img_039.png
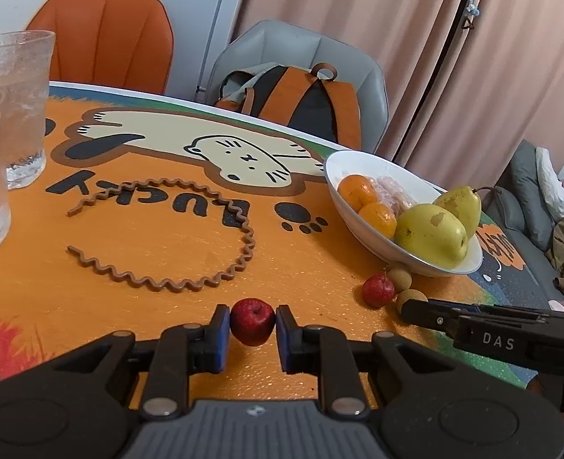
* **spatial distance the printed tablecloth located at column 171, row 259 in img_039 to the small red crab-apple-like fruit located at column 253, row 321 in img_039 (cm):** 10.1
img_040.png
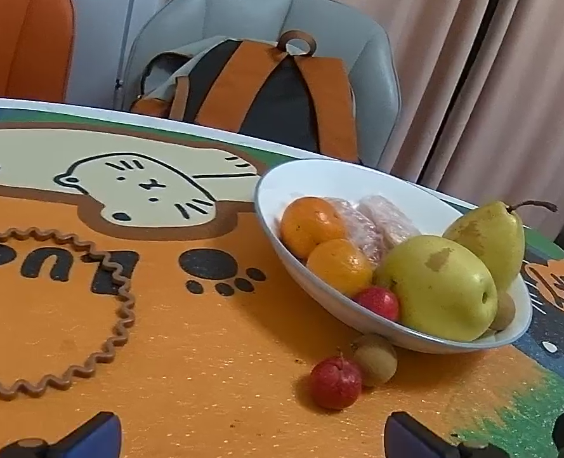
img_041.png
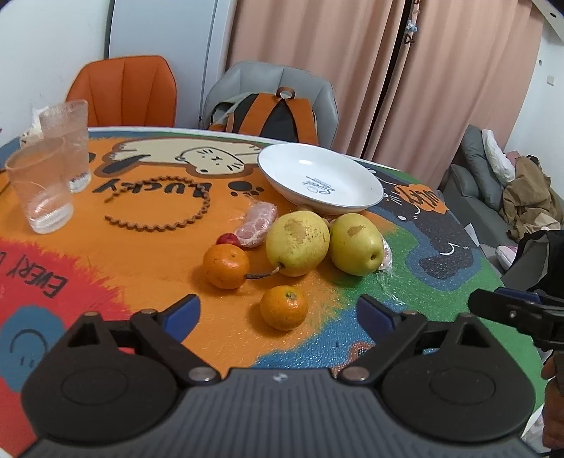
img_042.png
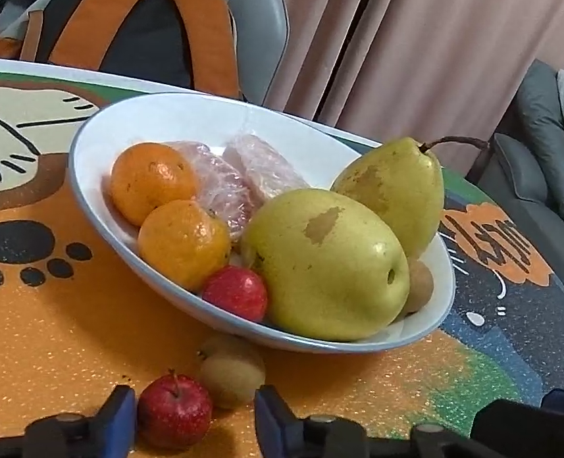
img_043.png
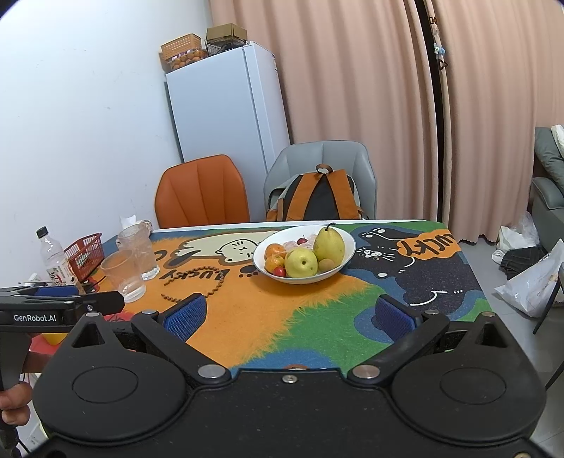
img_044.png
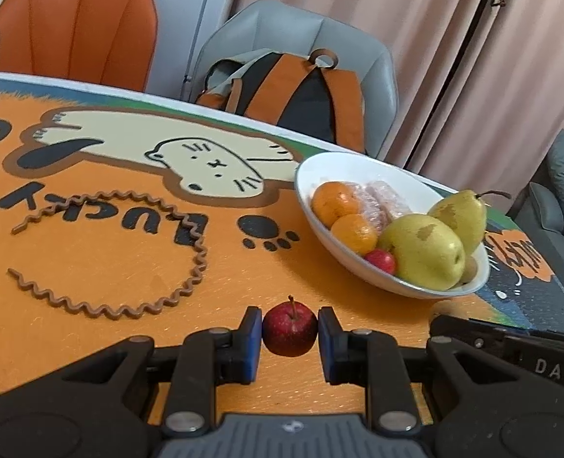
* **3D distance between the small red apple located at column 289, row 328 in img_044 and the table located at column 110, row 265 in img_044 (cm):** 15.3
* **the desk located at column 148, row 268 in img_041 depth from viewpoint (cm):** 23.9
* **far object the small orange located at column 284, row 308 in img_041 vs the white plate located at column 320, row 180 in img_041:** white plate
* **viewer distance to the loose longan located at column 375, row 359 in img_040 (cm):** 22.9
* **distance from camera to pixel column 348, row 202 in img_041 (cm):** 40.8
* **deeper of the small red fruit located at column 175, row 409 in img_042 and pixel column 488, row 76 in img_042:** pixel column 488, row 76 in img_042
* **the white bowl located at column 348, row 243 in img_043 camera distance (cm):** 52.5
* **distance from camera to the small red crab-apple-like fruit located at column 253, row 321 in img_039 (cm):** 13.8
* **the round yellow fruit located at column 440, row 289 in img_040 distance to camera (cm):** 24.0
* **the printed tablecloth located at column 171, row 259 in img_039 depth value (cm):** 21.3
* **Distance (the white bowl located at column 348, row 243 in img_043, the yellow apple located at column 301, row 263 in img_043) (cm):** 13.3
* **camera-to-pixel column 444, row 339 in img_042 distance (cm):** 27.4
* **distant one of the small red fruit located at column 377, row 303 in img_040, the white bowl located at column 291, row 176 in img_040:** white bowl
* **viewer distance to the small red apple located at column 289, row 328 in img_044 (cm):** 12.9
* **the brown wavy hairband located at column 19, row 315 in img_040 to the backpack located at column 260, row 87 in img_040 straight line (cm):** 58.4
